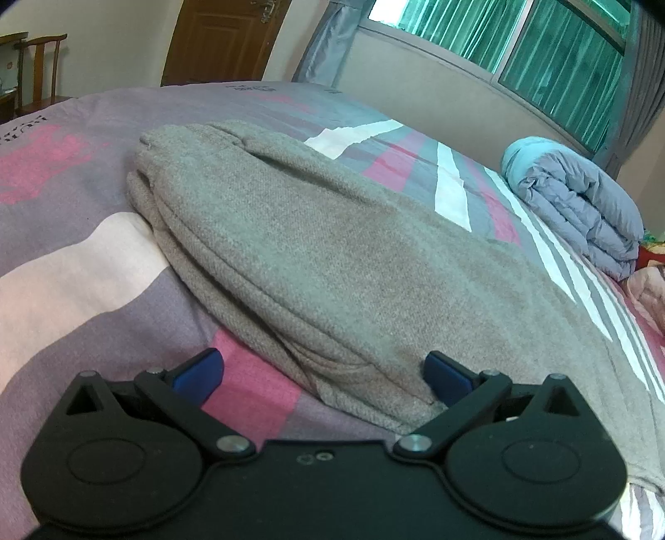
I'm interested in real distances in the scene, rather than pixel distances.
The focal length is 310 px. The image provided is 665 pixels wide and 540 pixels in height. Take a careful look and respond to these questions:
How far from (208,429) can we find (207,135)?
0.21m

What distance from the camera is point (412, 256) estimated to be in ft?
0.63

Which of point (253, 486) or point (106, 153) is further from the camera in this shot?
point (106, 153)

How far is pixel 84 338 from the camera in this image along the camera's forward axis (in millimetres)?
103

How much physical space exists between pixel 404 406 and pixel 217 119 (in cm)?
39.2

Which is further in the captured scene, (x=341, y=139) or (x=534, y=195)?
(x=534, y=195)

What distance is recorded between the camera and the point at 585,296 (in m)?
0.39

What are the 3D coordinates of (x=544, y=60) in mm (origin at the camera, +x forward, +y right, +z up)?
(1249, 1418, 1477)

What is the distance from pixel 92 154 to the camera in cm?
19.4

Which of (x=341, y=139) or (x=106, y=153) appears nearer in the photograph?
(x=106, y=153)

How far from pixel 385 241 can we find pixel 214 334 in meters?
0.12

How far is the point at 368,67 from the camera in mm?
1352

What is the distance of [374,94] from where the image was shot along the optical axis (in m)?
1.42

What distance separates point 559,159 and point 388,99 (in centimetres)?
104.5

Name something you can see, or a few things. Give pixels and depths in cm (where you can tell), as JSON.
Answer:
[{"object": "striped bedspread", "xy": [70, 258], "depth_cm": 12.4}, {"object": "chair", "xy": [40, 67]}, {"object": "window", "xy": [519, 37]}, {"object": "folded lilac quilt", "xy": [582, 207], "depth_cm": 67.5}, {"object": "wooden door", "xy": [216, 37], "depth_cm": 137.3}]

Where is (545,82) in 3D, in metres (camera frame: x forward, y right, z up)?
(1.337, 1.429, 1.329)

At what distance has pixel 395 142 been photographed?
0.63 m

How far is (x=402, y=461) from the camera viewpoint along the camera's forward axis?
56 mm
